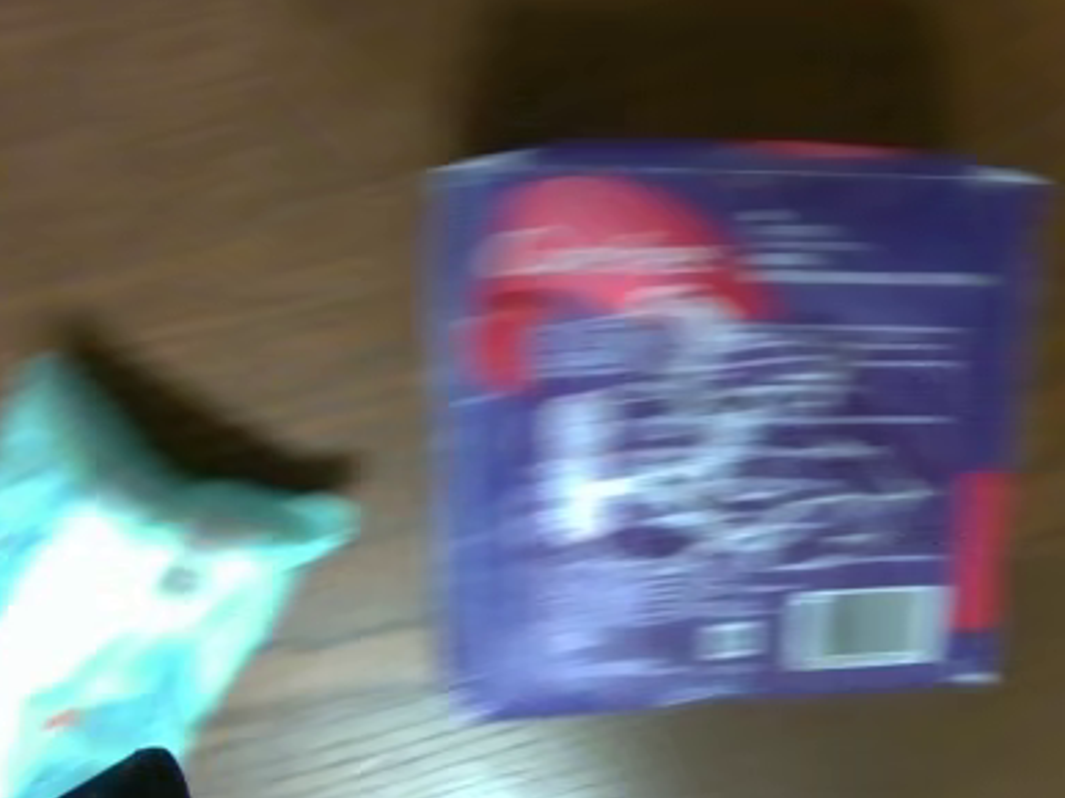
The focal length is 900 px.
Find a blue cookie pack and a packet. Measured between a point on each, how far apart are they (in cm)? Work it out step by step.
Blue cookie pack: at (730, 309), depth ≈ 18.2 cm
Packet: at (114, 568), depth ≈ 20.0 cm
Gap across the image ≈ 14.7 cm
Depth gap = 20.0 - 18.2 = 1.8 cm
Distance = √(gap across the image² + depth gap²) = √(14.7² + 1.8²) = 14.8 cm
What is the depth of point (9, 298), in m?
0.222
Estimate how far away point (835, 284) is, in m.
0.183
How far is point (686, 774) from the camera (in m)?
0.266
